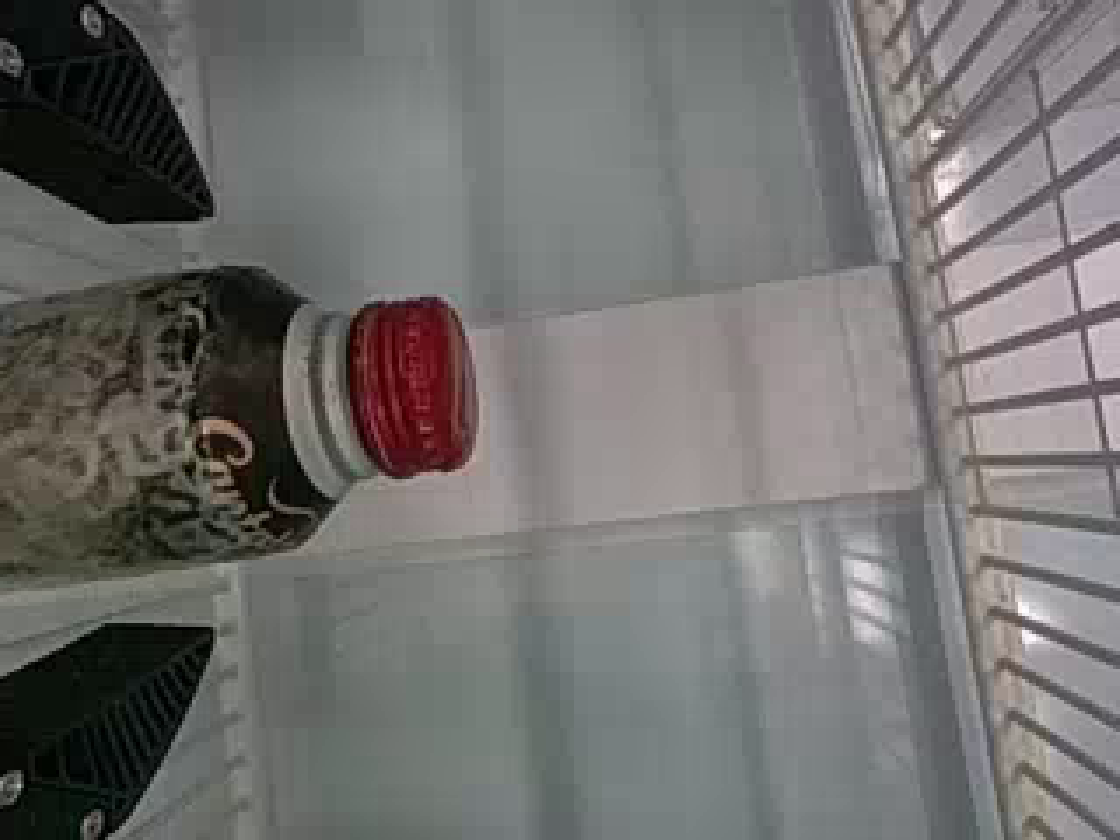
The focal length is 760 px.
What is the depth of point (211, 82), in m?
0.35
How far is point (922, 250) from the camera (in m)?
0.26
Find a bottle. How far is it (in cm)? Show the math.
Pixel: (134, 428)
Endpoints: (141, 283), (180, 564)
Size in pixels = sqrt((180 - 141)**2 + (564 - 283)**2) = 284 px
Real size ~ 5.8 cm
Depth = focal length * real size / size in pixels = 760 * 5.8 / 284 = 15.5 cm
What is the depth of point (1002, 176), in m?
0.22
